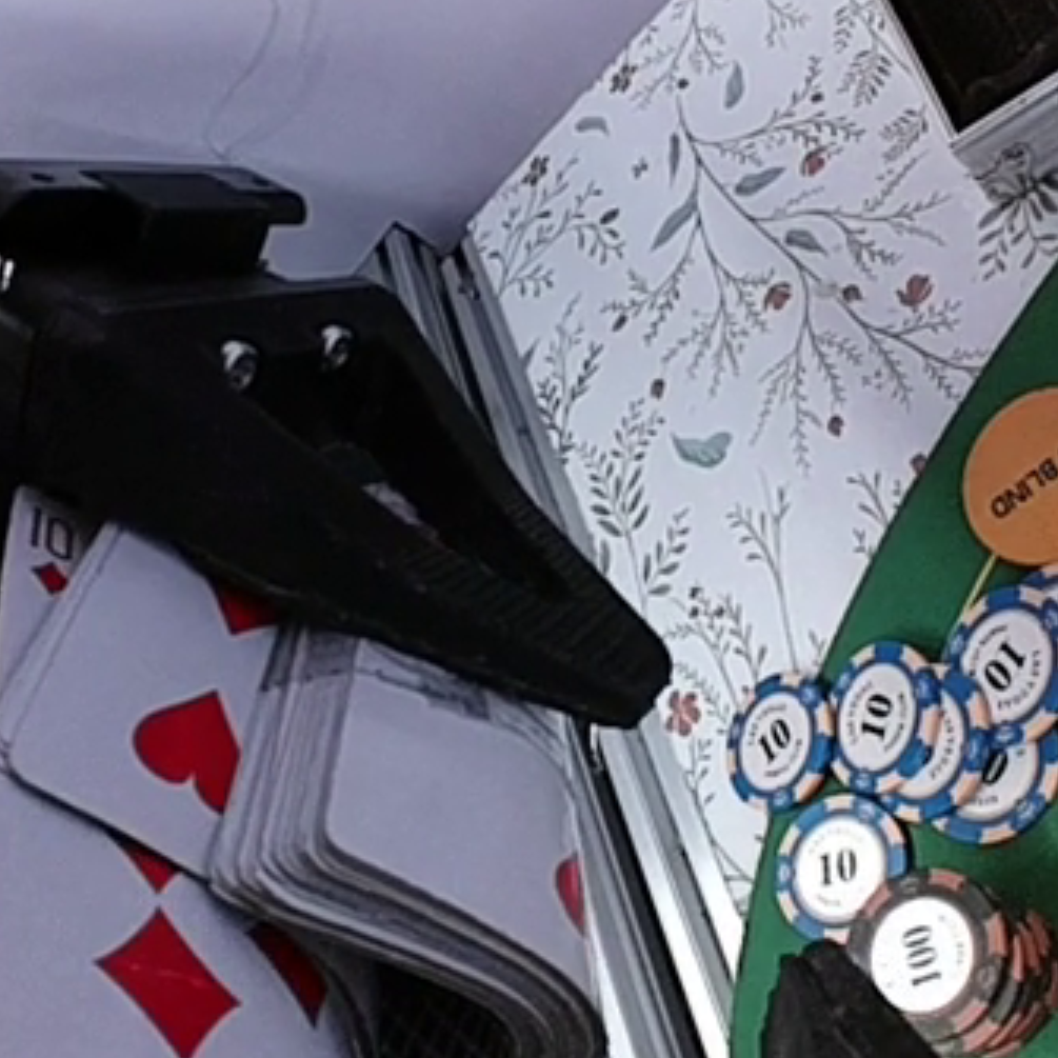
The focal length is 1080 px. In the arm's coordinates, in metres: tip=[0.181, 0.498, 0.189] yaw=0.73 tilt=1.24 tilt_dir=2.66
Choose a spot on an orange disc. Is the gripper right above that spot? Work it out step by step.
Orange disc: at (1050, 468)
Spot straight below the gripper: (542, 997)
Offset right in the picture ≈ 0.020 m
Offset up in the picture ≈ 0.133 m
Picture right, in the arm's axes = (cos(yaw), sin(yaw)) = (cos(0.73), sin(0.73)) = (0.745, 0.667)
Picture up, in the arm's axes = (-sin(yaw), cos(yaw)) = (-0.667, 0.745)
Move = offset right × picture right + offset up × picture up = 0.020 × (0.745, 0.667) + 0.133 × (-0.667, 0.745) = (-0.074, 0.112) m
Target = tip + move = (0.181, 0.498) + (-0.074, 0.112) = (0.107, 0.610) m
Length of the move = √((-0.074)² + 0.112²) = 0.134 m
Lined up (within 0.02 m)? 0.134 ≥ 0.02, so no
